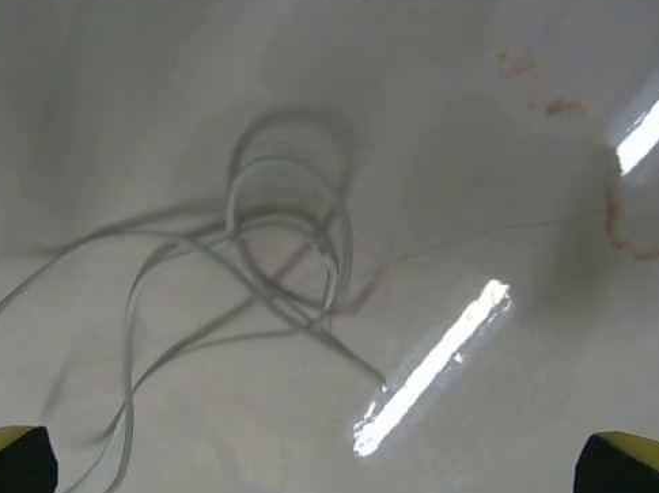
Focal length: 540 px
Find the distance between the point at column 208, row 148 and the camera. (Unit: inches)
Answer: I'd estimate 4.2 inches.
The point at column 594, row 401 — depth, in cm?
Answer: The point at column 594, row 401 sits about 12.1 centimeters away.
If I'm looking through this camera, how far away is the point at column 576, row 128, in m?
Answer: Looks like 0.098 meters.
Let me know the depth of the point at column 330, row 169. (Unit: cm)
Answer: I'd say 10.6 centimeters.
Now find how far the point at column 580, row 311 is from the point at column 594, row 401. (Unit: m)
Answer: Somewhere around 0.024 meters.
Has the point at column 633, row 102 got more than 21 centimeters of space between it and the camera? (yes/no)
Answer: no
